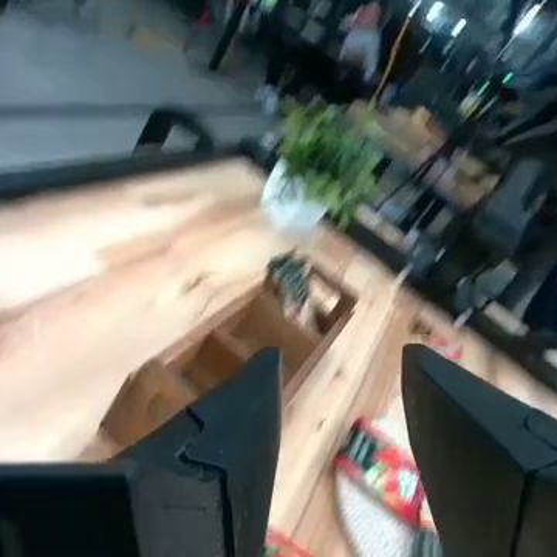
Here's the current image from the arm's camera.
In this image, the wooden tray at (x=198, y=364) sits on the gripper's left.
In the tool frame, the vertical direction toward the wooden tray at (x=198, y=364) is down.
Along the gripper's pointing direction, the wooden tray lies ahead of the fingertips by 21.8 cm.
